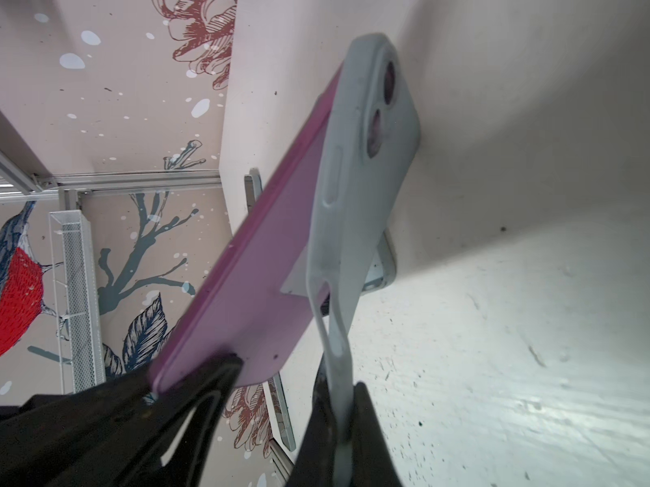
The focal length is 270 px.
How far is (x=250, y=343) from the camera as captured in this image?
0.124 meters

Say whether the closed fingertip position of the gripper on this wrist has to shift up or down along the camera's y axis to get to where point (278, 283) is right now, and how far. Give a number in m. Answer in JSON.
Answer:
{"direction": "up", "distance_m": 0.034}

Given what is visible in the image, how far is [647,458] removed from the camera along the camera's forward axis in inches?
3.33

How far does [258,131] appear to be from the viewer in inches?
16.64

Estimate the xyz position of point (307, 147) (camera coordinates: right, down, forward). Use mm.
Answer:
(-6, -31, 93)

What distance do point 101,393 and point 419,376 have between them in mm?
166

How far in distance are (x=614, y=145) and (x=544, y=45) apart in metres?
0.041

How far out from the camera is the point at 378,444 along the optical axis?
0.218 feet

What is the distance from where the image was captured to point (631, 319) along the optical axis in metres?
0.083

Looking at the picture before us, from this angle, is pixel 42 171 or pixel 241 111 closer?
pixel 241 111

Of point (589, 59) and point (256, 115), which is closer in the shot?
point (589, 59)

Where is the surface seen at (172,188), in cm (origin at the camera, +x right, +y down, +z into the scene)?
(-44.4, -15.2, 83.2)

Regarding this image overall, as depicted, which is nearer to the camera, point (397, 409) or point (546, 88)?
point (546, 88)

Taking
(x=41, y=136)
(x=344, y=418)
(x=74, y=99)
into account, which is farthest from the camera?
(x=41, y=136)

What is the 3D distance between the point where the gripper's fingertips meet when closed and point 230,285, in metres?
0.053

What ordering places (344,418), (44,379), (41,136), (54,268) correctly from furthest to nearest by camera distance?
(54,268) > (44,379) > (41,136) > (344,418)

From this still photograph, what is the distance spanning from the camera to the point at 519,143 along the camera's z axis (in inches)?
4.09

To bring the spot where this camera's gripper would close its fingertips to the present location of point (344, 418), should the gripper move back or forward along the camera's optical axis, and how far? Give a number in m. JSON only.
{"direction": "back", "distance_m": 0.018}

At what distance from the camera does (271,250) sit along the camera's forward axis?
104 mm

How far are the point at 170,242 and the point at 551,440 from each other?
875mm

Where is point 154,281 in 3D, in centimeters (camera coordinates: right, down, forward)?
(-45.1, 9.5, 76.6)

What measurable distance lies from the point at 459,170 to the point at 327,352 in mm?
102

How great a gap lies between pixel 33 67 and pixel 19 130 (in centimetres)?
17.5

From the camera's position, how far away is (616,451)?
0.092 m

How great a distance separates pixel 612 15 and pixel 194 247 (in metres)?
0.882

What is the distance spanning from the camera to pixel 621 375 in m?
0.087

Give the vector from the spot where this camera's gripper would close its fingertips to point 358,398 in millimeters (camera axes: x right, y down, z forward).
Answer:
(5, -5, -12)
